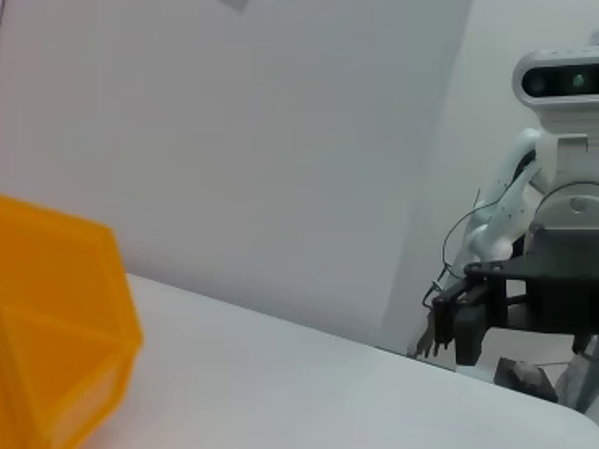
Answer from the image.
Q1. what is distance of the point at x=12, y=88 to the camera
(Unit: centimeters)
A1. Depth: 90.5 cm.

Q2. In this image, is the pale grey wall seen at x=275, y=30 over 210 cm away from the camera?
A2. no

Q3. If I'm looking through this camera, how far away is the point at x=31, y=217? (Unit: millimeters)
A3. Approximately 568 mm.

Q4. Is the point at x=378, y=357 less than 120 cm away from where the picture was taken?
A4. yes

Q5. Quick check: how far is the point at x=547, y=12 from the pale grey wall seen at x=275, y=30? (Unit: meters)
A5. Approximately 1.823 m.

